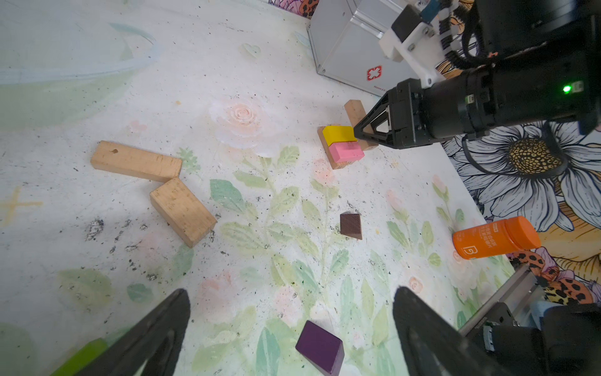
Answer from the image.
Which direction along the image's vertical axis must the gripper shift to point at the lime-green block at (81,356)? down
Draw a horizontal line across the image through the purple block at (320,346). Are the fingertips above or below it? above
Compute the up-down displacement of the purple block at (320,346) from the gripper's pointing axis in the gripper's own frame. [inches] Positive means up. -6.0
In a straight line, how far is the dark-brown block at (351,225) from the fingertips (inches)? 9.3
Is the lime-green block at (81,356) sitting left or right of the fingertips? left
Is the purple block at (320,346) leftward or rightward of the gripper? right
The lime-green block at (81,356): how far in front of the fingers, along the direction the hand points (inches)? 0.7
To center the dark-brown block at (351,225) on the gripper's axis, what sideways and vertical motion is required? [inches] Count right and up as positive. 3.5, -4.2
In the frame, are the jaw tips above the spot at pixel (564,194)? no
